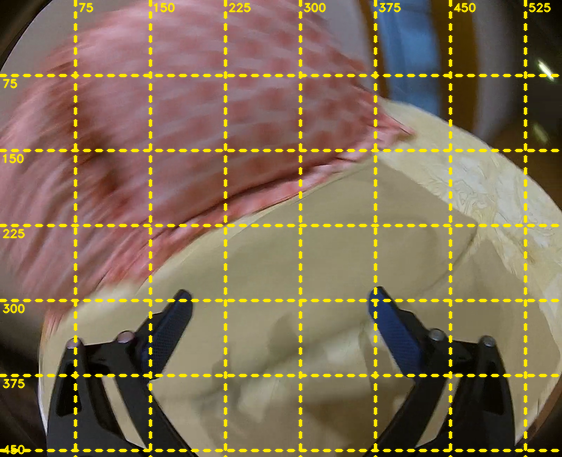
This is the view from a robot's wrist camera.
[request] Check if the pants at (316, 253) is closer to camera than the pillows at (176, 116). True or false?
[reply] True
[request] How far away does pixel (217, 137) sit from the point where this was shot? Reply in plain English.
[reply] 23.5 cm or so.
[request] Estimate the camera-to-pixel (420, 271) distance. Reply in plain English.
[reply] I'd say 13.3 cm.
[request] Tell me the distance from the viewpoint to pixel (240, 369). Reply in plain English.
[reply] 13.6 cm or so.
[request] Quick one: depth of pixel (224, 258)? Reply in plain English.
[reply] The camera is 21.5 cm from pixel (224, 258).
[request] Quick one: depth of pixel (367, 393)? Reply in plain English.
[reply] The depth is 9.8 cm.
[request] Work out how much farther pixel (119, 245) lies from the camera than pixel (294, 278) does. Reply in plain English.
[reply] by 10.6 cm
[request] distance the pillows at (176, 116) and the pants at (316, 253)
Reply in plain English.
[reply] Estimated: 21.9 cm.
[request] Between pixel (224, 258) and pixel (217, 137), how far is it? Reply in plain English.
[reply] Close to 14.1 cm.
